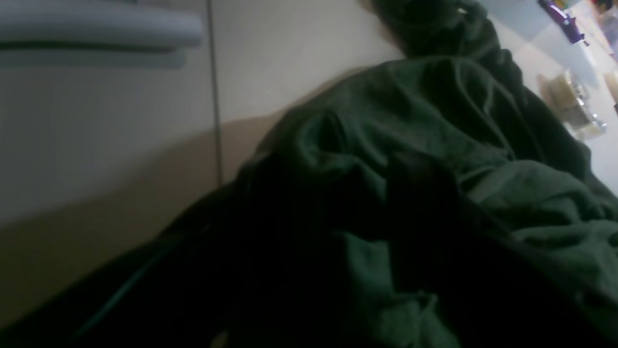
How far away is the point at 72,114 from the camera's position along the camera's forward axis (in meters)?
0.101

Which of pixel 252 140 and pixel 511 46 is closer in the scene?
pixel 252 140

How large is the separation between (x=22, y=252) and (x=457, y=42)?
0.751 feet

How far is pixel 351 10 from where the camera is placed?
0.199 metres

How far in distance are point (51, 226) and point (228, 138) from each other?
5.7cm

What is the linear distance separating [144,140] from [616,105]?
746 millimetres

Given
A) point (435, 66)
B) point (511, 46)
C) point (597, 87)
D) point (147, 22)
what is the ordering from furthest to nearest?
point (597, 87) → point (511, 46) → point (435, 66) → point (147, 22)

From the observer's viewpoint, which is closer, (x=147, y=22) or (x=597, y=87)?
(x=147, y=22)

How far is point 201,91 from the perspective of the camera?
4.93 inches

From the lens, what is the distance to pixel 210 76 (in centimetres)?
13.0

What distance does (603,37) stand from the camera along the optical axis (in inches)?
28.84

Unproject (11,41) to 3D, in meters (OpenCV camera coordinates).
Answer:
(-0.082, -0.037, 0.101)

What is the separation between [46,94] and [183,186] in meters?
0.044

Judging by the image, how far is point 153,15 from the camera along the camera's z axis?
0.121 metres

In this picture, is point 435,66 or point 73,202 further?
point 435,66

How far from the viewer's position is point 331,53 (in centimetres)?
17.4

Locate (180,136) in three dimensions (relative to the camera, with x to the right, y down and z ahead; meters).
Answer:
(-0.042, -0.012, 0.115)

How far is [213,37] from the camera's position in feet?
0.451

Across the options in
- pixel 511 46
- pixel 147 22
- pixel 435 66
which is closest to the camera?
pixel 147 22

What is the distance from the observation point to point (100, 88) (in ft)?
0.353

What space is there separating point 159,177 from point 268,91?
0.191 ft

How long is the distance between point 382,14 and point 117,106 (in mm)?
174

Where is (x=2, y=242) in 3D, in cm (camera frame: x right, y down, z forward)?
(-7.2, 1.6, 8.3)
